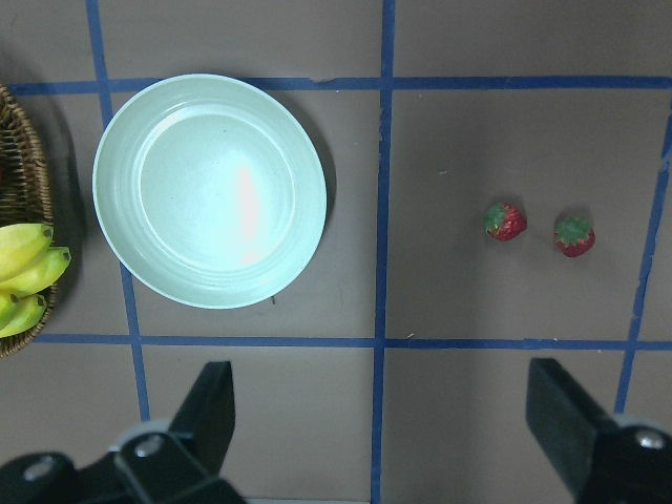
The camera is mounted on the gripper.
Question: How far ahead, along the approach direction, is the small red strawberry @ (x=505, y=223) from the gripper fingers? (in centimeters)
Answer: 25.7 cm from the fingertips.

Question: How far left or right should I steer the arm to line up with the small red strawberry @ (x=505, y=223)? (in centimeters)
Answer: 11.6 cm to the right to line up with the small red strawberry @ (x=505, y=223).

